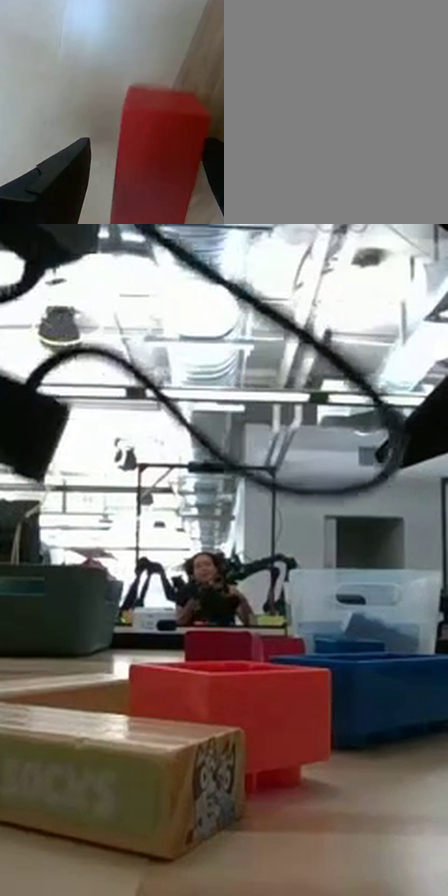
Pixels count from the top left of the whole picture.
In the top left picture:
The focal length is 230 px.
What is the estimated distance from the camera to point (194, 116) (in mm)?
80

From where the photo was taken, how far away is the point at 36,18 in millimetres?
102

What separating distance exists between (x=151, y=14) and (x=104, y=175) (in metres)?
0.083

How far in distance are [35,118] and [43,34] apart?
0.041 m

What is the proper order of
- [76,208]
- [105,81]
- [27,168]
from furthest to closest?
[27,168], [105,81], [76,208]

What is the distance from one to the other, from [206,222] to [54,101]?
0.107 metres

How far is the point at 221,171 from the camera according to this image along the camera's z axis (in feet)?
0.284

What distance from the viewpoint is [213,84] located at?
3.98 inches

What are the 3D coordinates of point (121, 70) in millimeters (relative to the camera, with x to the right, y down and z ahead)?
(4, -19, 105)

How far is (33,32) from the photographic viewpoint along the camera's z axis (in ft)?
0.342

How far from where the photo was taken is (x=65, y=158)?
0.082 m

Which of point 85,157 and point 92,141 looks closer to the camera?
point 85,157

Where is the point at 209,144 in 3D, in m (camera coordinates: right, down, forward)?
(0.042, 0.014, 0.097)

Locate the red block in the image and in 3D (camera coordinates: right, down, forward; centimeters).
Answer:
(158, 157), at (1.8, 1.7, 8.7)

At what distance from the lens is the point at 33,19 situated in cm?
10.2

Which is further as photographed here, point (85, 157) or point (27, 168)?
point (27, 168)

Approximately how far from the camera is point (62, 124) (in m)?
0.118

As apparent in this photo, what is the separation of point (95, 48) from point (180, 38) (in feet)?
0.122
